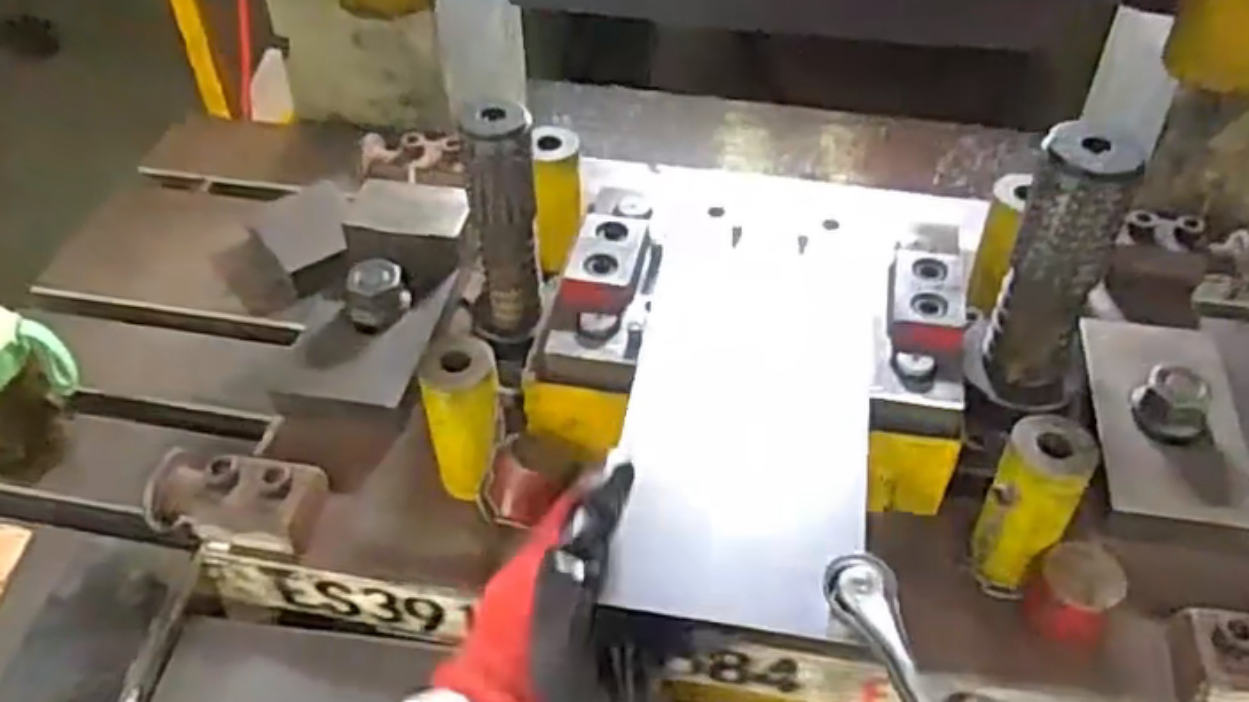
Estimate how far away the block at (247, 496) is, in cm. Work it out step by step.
Edges: (146, 482), (320, 514)
Real size: about 9.6 cm
Size in pixels = sqrt((320 - 146)^2 + (514 - 482)^2) = 177 px
Focal length: about 1060 px
Distance = focal length * real size / size in pixels = 1060 * 9.6 / 177 = 57.5 cm
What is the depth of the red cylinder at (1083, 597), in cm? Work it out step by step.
Edges: (1076, 540), (1076, 643)
Real size: about 5.2 cm
Size in pixels = 643 - 540 = 103 px
Distance = focal length * real size / size in pixels = 1060 * 5.2 / 103 = 53.5 cm
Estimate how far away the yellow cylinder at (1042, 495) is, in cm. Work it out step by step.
Edges: (1068, 417), (985, 593)
Real size: about 9.8 cm
Size in pixels = sqrt((1068 - 985)^2 + (593 - 417)^2) = 195 px
Distance = focal length * real size / size in pixels = 1060 * 9.8 / 195 = 53.3 cm
